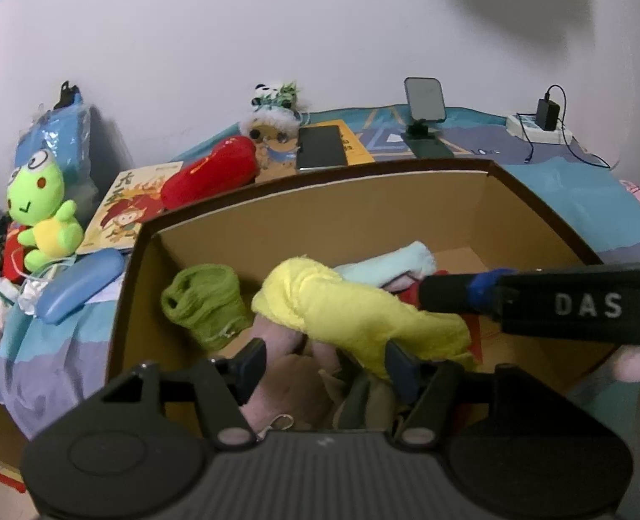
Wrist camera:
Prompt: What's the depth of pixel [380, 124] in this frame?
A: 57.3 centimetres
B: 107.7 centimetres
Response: A: 57.3 centimetres

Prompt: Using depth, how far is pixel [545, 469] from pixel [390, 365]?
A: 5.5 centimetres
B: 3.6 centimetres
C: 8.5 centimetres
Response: C: 8.5 centimetres

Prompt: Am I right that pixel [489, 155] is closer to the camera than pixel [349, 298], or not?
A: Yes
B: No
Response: B: No

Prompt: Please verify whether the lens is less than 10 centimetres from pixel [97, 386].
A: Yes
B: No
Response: B: No

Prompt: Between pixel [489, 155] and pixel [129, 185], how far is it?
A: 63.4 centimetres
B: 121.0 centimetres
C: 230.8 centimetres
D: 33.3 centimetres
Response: A: 63.4 centimetres

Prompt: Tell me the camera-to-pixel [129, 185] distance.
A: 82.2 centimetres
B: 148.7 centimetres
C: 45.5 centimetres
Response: C: 45.5 centimetres

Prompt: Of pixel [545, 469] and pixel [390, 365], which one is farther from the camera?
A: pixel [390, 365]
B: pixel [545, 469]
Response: A: pixel [390, 365]

